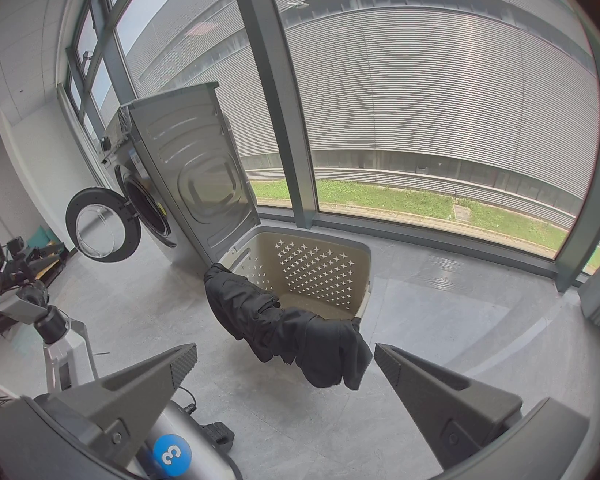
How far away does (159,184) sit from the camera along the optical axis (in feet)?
1.60

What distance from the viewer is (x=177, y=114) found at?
0.48 metres

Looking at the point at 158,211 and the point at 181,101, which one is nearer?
the point at 181,101

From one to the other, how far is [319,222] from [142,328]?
1.13 m

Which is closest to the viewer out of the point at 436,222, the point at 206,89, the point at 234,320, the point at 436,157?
the point at 234,320

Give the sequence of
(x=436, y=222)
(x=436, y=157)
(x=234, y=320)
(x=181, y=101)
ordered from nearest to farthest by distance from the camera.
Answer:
(x=234, y=320) < (x=181, y=101) < (x=436, y=157) < (x=436, y=222)

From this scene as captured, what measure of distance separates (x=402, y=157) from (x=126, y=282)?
182.6 cm

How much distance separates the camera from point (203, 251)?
683mm

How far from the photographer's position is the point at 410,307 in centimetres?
64.2

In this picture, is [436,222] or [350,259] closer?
[350,259]

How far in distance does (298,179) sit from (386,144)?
0.42 meters

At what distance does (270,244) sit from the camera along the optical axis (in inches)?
23.88

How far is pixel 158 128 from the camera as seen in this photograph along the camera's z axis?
44.1 cm

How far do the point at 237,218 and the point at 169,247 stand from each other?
38.4cm

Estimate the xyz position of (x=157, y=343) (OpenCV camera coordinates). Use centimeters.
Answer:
(-64.4, 47.1, 65.3)

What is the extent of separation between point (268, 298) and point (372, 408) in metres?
0.46

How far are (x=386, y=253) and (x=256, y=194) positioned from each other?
91.3 cm

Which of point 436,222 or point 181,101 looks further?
point 436,222

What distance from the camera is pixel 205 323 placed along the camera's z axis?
0.72 m

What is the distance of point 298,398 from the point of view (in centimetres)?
46.8

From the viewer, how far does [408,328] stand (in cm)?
58.4

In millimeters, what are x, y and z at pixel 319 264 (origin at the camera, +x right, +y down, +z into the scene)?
(60, 72, 571)

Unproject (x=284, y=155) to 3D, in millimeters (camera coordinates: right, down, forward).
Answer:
(-63, -380, 812)
